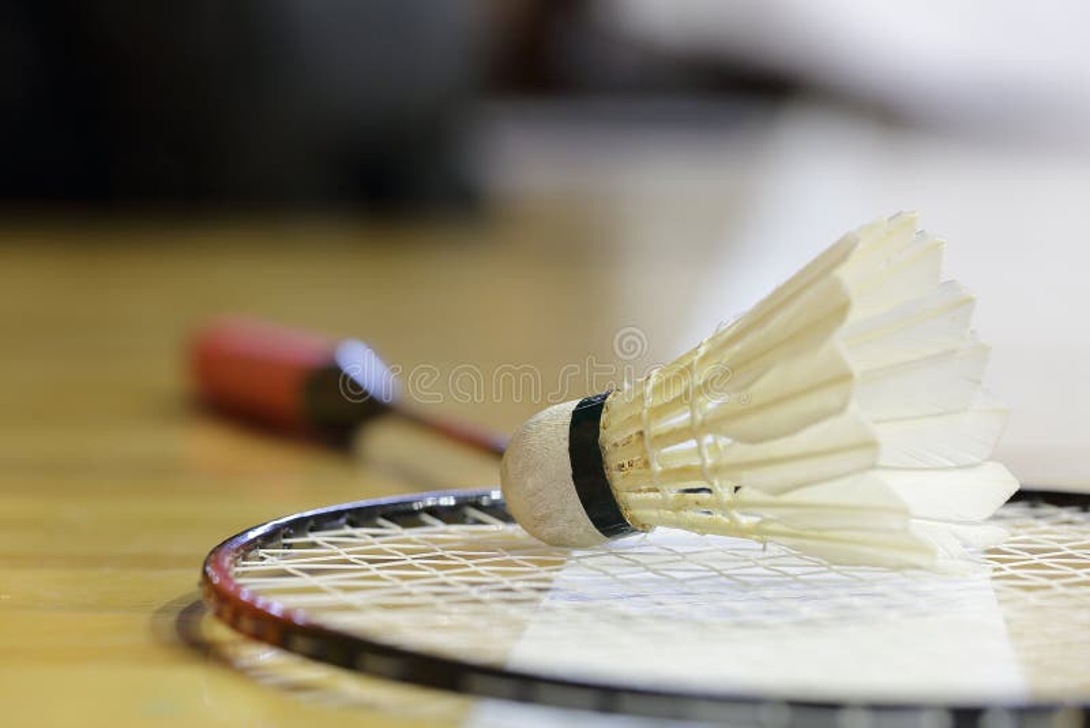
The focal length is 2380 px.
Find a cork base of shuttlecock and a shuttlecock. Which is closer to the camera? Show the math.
Cork base of shuttlecock: at (547, 481), depth ≈ 43.0 cm
Shuttlecock: at (792, 423), depth ≈ 39.1 cm
Comparison: 39.1 < 43.0
Answer: shuttlecock
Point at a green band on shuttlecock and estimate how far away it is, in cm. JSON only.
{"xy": [593, 469], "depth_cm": 42.7}
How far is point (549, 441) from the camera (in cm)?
43.3
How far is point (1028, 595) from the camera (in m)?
0.409
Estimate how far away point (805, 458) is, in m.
0.397
